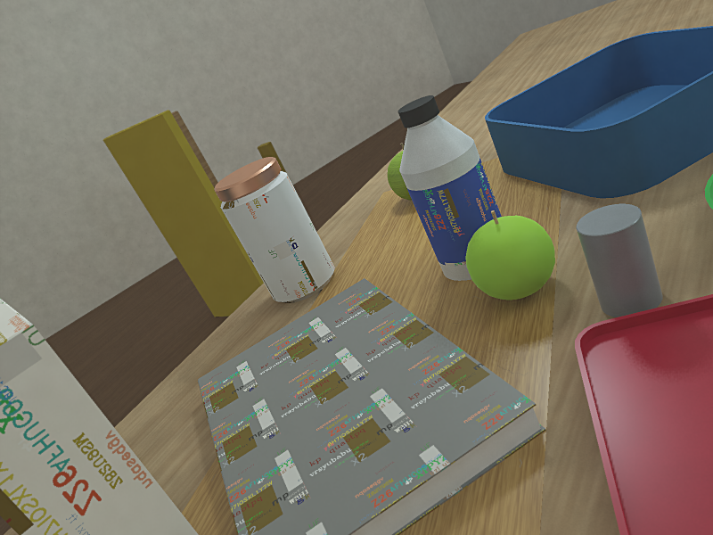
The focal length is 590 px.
- Out of the jar at column 275, row 230 and the book at column 356, row 421, which one is the farther away? Answer in a sentence.
- The farther one is the jar.
- Out of the surface at column 442, row 262 and the bin at column 608, row 100, which one is the farther away? Answer in a sentence.
- The farther one is the bin at column 608, row 100.
- Out of the surface at column 230, row 379 and the cylinder at column 619, row 259, which one is the farther away? Answer in a sentence.
- The farther one is the surface at column 230, row 379.
- Out of the surface at column 561, row 61 and the surface at column 307, row 201, which one is the farther away? Answer in a sentence.
- The farther one is the surface at column 307, row 201.
- Out of the surface at column 177, row 113 and the surface at column 69, row 475, which one is the farther away? Answer in a sentence.
- The farther one is the surface at column 177, row 113.
- Work out how far the surface at column 487, row 427 is from the camera's viewpoint. Use mm. Answer in a sentence.
- That's 313 mm.
